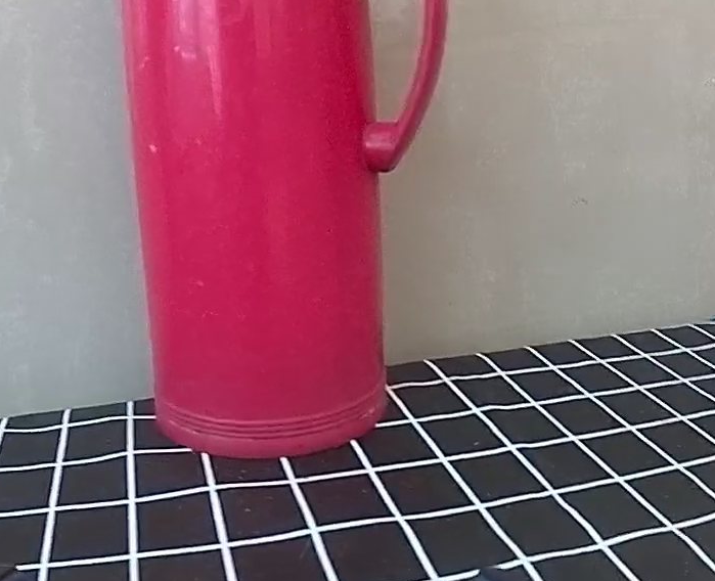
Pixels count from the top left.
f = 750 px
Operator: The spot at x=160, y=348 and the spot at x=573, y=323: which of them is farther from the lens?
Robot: The spot at x=573, y=323
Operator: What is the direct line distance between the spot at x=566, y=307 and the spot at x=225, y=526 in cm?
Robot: 33.5 centimetres
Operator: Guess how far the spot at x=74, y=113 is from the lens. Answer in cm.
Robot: 43.3 centimetres
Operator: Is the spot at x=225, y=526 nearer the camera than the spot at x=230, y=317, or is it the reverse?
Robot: The spot at x=225, y=526
